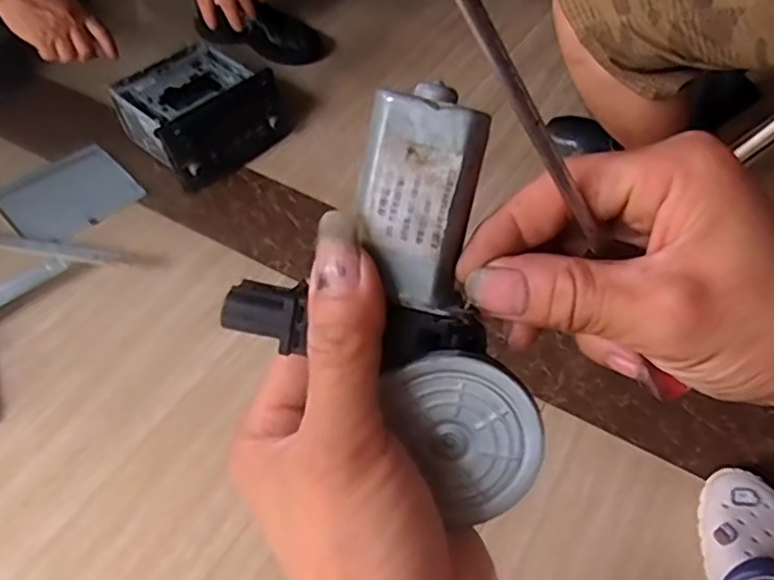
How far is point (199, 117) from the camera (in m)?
1.042
